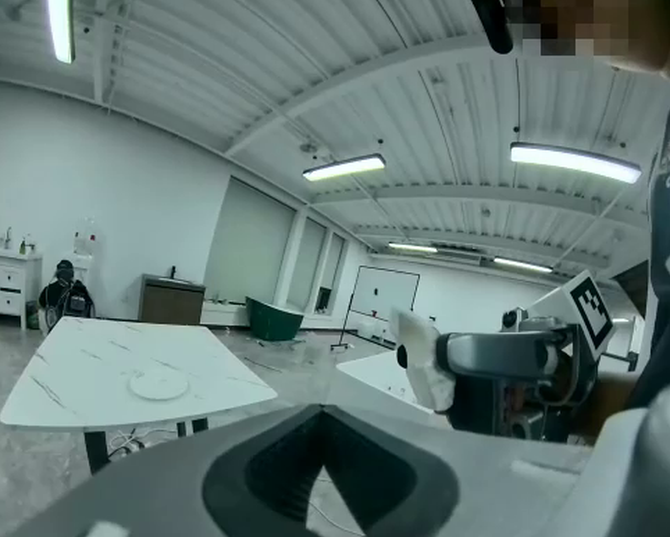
Tell me how far it is between the plate at [159, 386] and the point at [405, 118].
The 3D distance between the plate at [159, 386] and the point at [405, 118] comes to 267 cm.
What depth does the camera see the plate at [159, 386] at?
The range from the camera to the plate at [159, 386] is 40 cm.
Estimate depth: the point at [492, 324].
The range from the camera to the point at [492, 324] is 404 cm.
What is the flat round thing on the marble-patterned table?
A plate
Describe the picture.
A wide-angle view of a bright white room with a marble-patterned table, some furniture along the walls and a hand-held gripper device on the right.
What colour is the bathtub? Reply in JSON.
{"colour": "green"}
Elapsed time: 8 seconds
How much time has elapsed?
8 seconds
